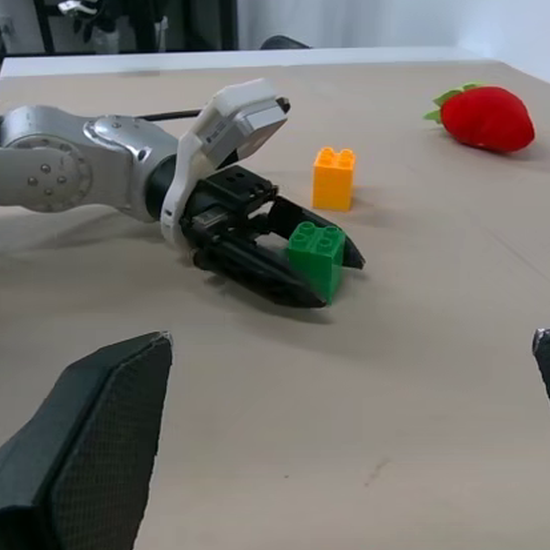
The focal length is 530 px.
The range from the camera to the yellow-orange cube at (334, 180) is 40.4 cm.
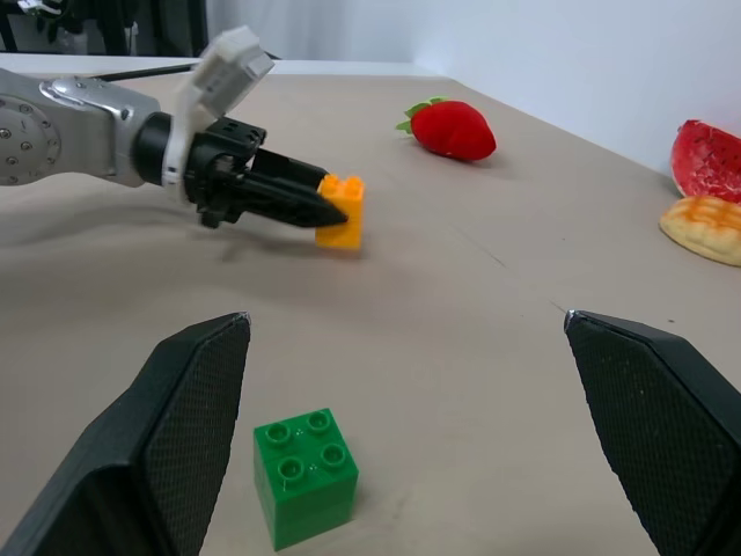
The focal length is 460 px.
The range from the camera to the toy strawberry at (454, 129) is 49.5 cm.
